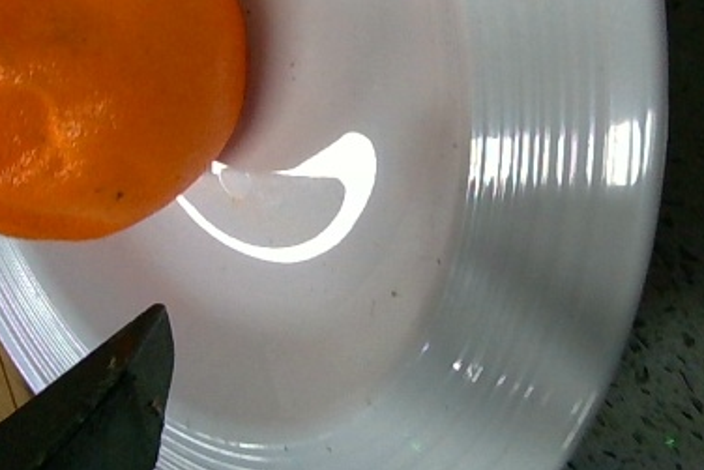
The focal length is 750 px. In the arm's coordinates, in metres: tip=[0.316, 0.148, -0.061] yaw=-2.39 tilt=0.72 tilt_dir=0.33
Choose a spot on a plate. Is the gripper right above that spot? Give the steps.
Plate: at (551, 242)
Spot straight below the gripper: (506, 295)
Gap right in the image ≈ 0.007 m
Gap up in the image ≈ 0.010 m
Image right, in the arm's axes = (cos(yaw), sin(yaw)) = (cos(-2.39), sin(-2.39)) = (-0.731, -0.683)
Image up, in the arm's axes = (-sin(yaw), cos(yaw)) = (0.683, -0.731)
Move = gap right * image right + gap up * image up = 0.007 * (-0.731, -0.683) + 0.010 * (0.683, -0.731) = (0.002, -0.012) m
Target = tip + move = (0.316, 0.148) + (0.002, -0.012) = (0.318, 0.136) m
Length of the move = sqrt(0.002^2 + (-0.012)^2) = 0.012 m
Lined up (within 0.02 m)? 0.012 < 0.02, so yes
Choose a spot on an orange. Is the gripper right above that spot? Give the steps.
Orange: at (57, 57)
Spot straight below the gripper: (506, 295)
Gap right in the image ≈ -0.075 m
Gap up in the image ≈ 0.030 m
Image right, in the arm's axes = (cos(yaw), sin(yaw)) = (cos(-2.39), sin(-2.39)) = (-0.731, -0.683)
Image up, in the arm's axes = (-sin(yaw), cos(yaw)) = (0.683, -0.731)
Move = gap right * image right + gap up * image up = -0.075 * (-0.731, -0.683) + 0.030 * (0.683, -0.731) = (0.075, 0.029) m
Target = tip + move = (0.316, 0.148) + (0.075, 0.029) = (0.391, 0.177) m
Length of the move = sqrt(0.075^2 + 0.029^2) = 0.080 m
Lined up (within 0.02 m)? 0.080 >= 0.02, so no
